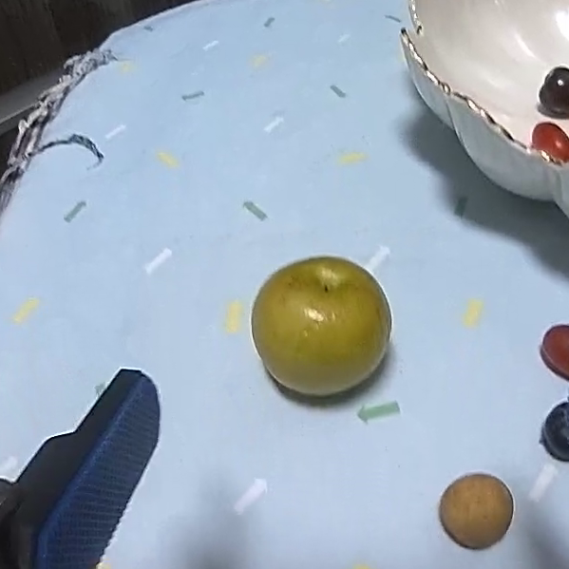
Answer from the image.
bigger irl: the small speckled tan fruit at pixel [477, 504] or the green apple?
(A) the green apple (B) the small speckled tan fruit
Answer: A
what sideways direction should the scalloped bowl at pixel [483, 42] move in to be centred in the image horizontally?
(A) left (B) right
Answer: A
Tell me the move, in the camera's own directions (left/right, up/down, forward/back), that brings the scalloped bowl at pixel [483, 42] to where the green apple at pixel [319, 316] is.
(A) right by 89 mm / up by 140 mm / back by 163 mm (B) left by 89 mm / down by 140 mm / back by 163 mm (C) right by 89 mm / down by 140 mm / back by 163 mm (D) left by 89 mm / up by 140 mm / back by 163 mm
Answer: B
Measured from the camera, is the small speckled tan fruit at pixel [477, 504] closer or farther than the scalloped bowl at pixel [483, 42]?
(A) closer (B) farther
Answer: A
Image-space vertical direction needed to move the small speckled tan fruit at pixel [477, 504] onto the green apple: up or down?
(A) down (B) up
Answer: B
